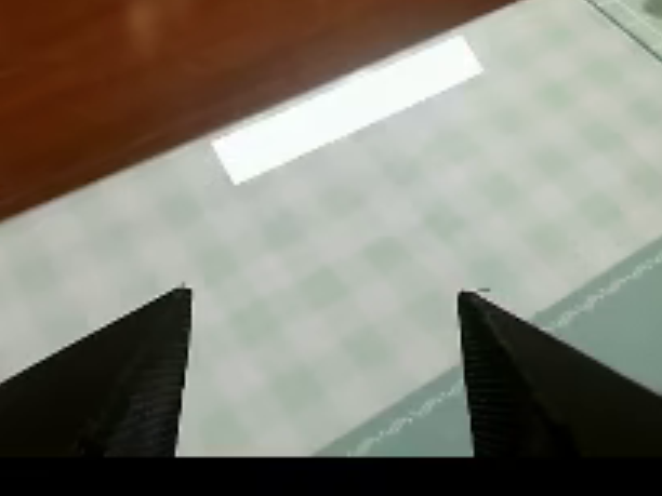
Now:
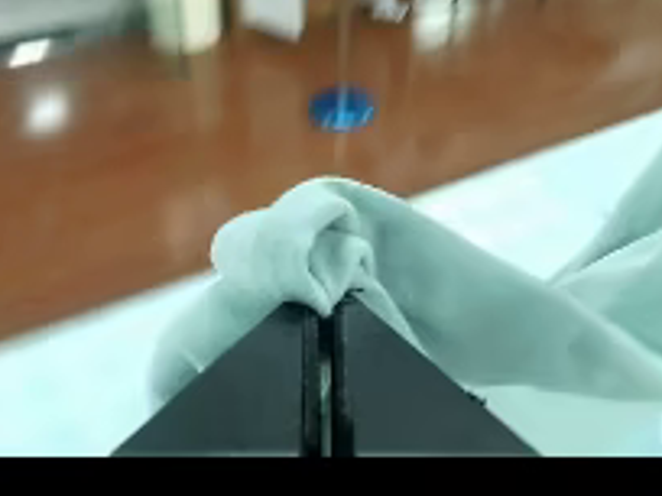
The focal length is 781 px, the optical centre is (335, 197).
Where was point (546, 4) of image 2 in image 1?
out of view
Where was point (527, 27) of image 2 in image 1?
out of view
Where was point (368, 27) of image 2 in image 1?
out of view
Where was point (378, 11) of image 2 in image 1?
out of view
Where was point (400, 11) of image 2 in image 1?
out of view
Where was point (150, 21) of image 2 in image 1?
out of view
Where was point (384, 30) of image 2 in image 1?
out of view
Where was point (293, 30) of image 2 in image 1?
out of view
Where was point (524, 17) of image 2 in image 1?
out of view
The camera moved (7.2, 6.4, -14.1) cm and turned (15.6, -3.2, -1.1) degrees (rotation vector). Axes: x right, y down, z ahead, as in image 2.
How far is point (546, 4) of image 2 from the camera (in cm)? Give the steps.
Same point in image 1: out of view, so can't triangulate
Depth ≈ 285.6 cm
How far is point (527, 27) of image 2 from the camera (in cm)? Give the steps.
Same point in image 1: out of view, so can't triangulate
Depth ≈ 271.9 cm
